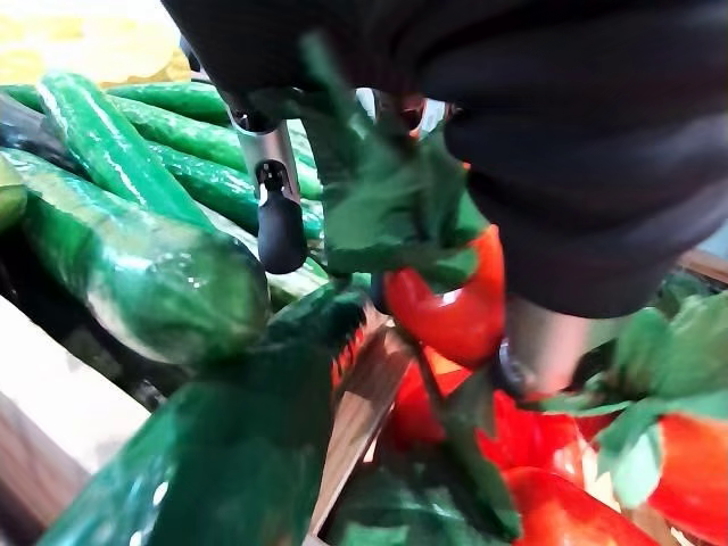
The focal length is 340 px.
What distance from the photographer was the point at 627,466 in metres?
0.100

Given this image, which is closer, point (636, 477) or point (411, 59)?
point (411, 59)

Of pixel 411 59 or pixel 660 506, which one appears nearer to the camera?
pixel 411 59

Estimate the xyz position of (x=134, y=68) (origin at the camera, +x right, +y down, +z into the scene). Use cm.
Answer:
(-27.0, -24.2, 38.8)

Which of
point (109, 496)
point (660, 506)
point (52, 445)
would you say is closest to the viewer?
point (109, 496)

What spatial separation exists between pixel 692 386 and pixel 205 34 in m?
0.141

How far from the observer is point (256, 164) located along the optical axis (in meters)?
0.124

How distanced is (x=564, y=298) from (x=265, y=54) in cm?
8.0

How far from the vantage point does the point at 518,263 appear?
2.74 inches

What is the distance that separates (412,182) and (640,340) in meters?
0.075

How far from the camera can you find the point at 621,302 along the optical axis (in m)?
0.066

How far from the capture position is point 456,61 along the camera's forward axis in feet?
0.172

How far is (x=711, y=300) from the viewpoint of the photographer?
0.090m

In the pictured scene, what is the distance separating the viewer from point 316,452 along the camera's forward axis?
0.081m

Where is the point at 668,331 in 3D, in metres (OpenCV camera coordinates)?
(0.080, 0.013, 0.094)

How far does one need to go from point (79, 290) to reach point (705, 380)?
0.166 metres

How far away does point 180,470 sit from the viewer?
0.061 meters
